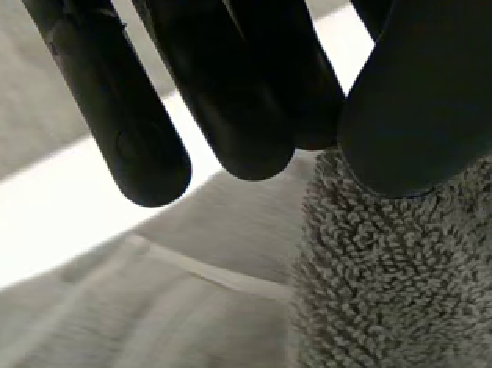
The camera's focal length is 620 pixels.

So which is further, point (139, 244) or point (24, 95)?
Looks like point (24, 95).

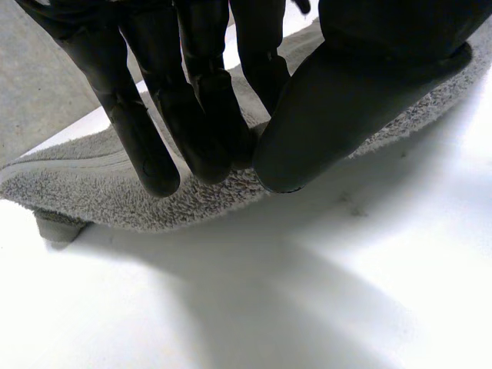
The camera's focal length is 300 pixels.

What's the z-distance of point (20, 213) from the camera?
Depth: 17.4 in.

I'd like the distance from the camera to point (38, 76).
Around 23.7 in.

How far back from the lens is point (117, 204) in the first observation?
I'd estimate 23.9 in.

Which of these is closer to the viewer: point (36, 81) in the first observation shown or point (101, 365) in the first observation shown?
The nearer one is point (101, 365) in the first observation shown.

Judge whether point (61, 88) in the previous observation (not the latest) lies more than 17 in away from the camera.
Yes

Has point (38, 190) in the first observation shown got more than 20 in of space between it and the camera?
Yes

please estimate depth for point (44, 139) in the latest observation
About 25.1 in from the camera.

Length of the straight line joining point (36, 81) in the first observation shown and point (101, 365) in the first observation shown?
I'd say 16.3 in.

